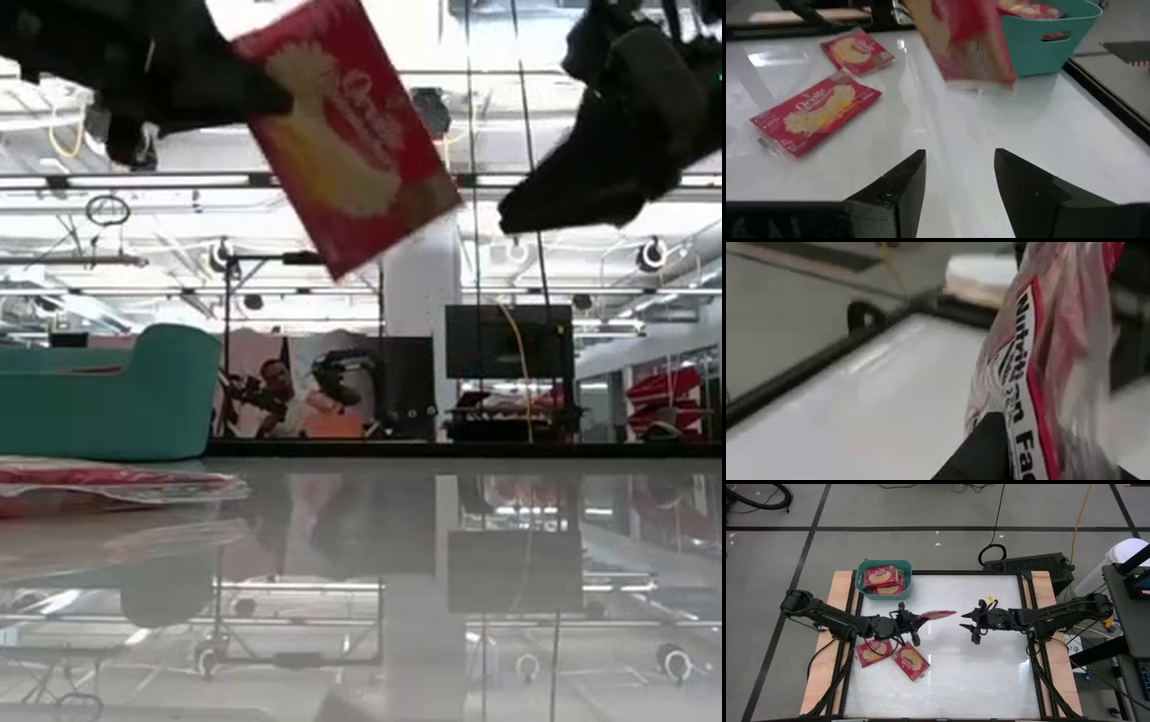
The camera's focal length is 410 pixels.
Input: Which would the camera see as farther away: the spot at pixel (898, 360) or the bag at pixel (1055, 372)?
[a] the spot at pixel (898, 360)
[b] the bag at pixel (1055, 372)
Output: a
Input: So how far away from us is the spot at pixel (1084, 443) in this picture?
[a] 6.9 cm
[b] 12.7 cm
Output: a
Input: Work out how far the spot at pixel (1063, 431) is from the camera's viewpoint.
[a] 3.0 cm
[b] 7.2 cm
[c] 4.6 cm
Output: b
